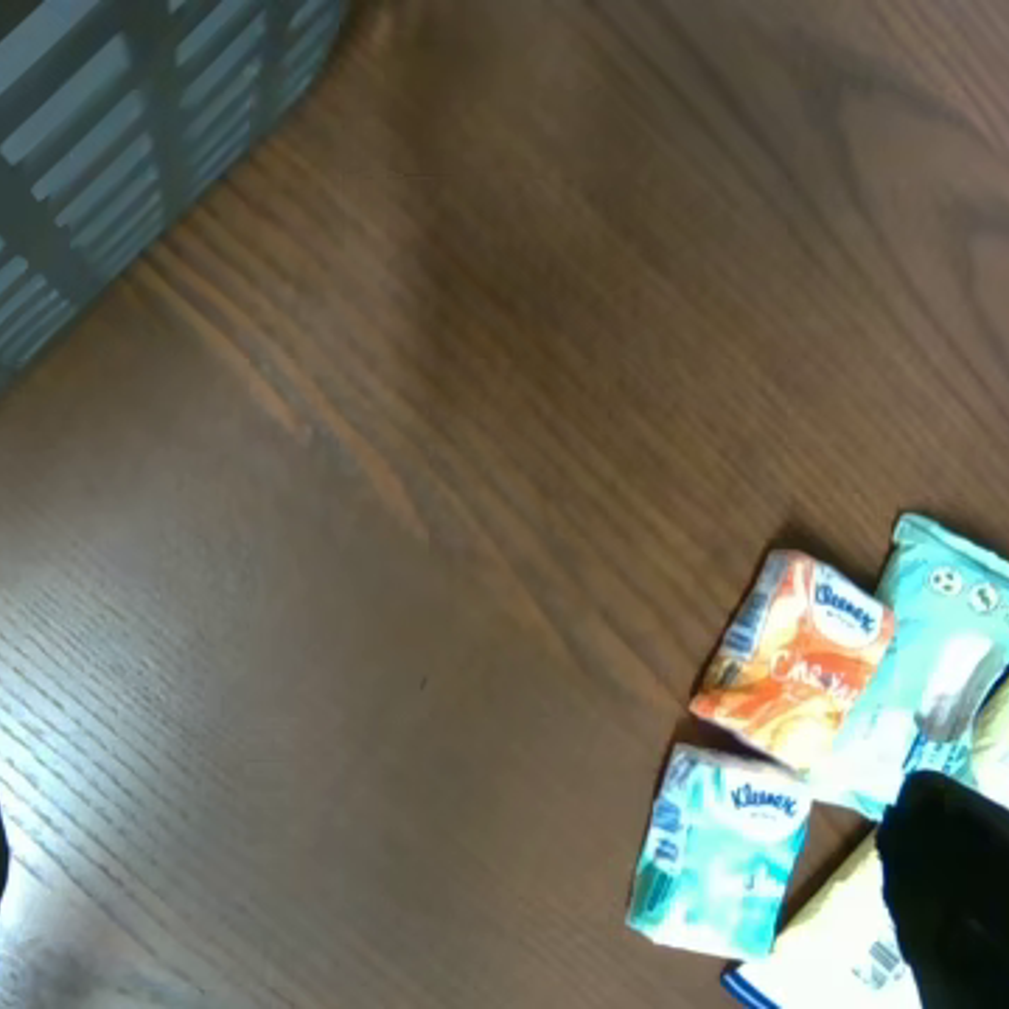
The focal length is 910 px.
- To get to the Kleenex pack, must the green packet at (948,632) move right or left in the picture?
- left
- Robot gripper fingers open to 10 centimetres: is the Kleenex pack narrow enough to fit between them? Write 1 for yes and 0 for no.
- 1
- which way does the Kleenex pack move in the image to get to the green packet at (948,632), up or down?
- up
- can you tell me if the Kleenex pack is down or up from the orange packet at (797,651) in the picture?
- down
